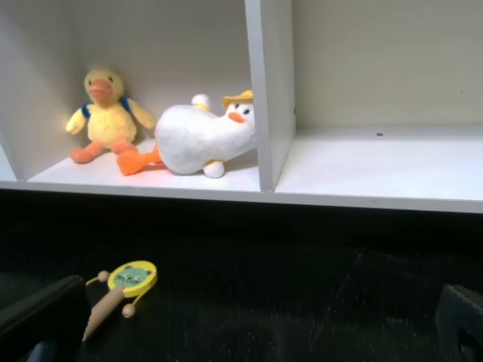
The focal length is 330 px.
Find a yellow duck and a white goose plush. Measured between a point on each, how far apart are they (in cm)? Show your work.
Yellow duck: at (112, 130), depth ~ 44.9 cm
White goose plush: at (203, 139), depth ~ 34.3 cm
Difference in the image plane ~ 14.1 cm
Depth difference = 44.9 - 34.3 = 10.6 cm
Distance = sqrt(difference in the image plane**2 + depth difference**2) = sqrt(14.1**2 + 10.6**2) = 17.6 cm
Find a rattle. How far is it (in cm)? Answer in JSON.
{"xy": [130, 281], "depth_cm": 33.7}
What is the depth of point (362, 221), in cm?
41.2
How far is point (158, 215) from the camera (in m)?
0.470
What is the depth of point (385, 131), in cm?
43.9
